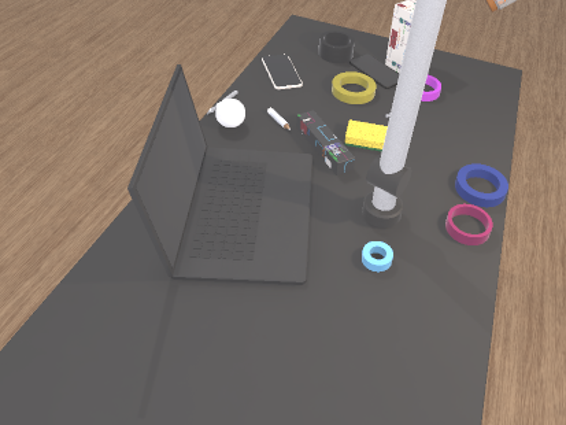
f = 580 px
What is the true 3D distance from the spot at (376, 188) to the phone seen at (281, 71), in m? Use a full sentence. As the crow flies, the spot at (376, 188) to the phone seen at (281, 71) is 0.55 meters.
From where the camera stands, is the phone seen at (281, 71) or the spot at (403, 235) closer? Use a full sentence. Depth-wise, of the phone seen at (281, 71) and the spot at (403, 235), the nearer is the spot at (403, 235).
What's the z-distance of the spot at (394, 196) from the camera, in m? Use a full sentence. From where the picture was taken, the spot at (394, 196) is about 1.12 meters away.
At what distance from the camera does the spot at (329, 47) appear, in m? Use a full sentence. The z-distance from the camera to the spot at (329, 47) is 1.55 meters.
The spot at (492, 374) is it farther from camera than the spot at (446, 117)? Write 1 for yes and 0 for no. 1
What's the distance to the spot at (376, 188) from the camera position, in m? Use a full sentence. From the viewpoint of this photo, the spot at (376, 188) is 1.12 meters away.
